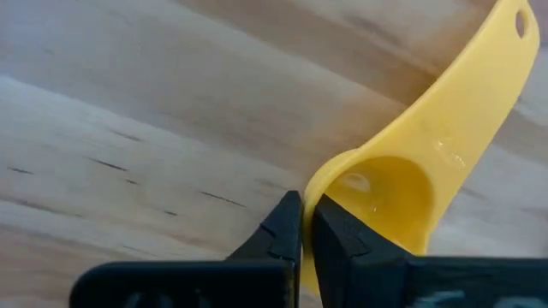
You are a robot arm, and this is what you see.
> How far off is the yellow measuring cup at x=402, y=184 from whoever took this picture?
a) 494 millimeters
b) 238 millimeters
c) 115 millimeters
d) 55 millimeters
c
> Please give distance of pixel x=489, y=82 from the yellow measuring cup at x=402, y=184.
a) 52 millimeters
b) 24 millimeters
a
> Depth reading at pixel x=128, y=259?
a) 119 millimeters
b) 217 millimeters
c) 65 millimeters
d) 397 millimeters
a
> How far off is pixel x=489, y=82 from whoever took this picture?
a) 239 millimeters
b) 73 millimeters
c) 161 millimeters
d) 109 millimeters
d
